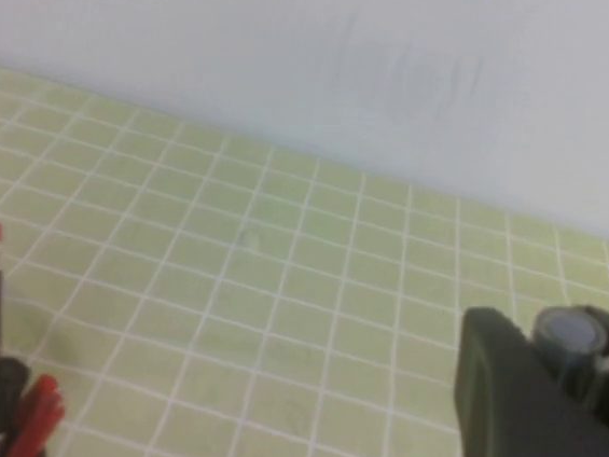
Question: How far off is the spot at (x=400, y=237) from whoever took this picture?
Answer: About 615mm from the camera.

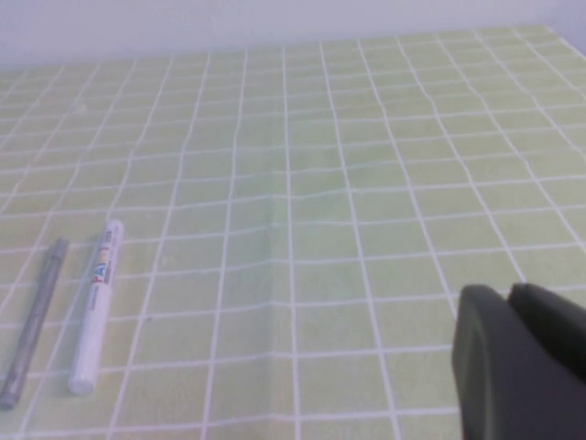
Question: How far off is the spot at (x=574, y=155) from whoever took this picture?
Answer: About 459mm from the camera.

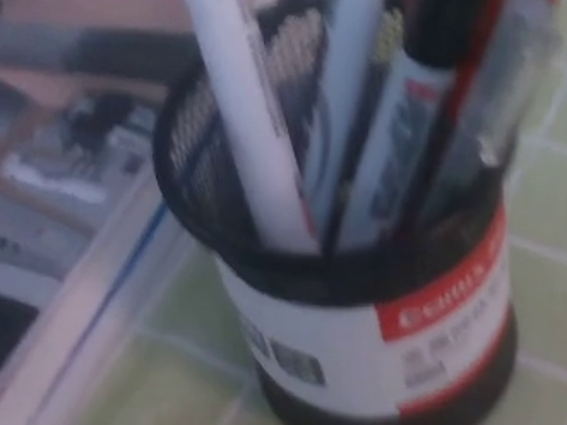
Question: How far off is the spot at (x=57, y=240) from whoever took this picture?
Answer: About 312mm from the camera.

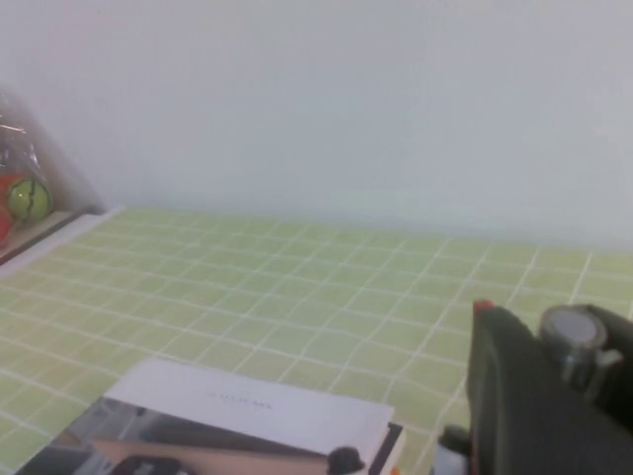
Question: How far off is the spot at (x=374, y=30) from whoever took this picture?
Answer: About 597mm from the camera.

